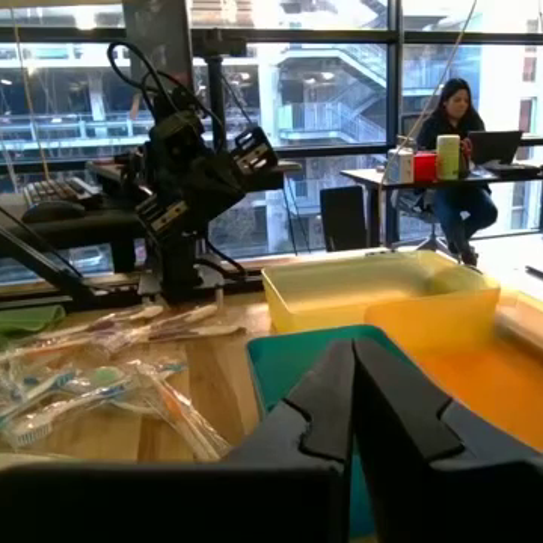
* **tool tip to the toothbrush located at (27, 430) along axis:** 0.227 meters
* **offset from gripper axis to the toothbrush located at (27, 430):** left 0.242 meters; down 0.205 meters
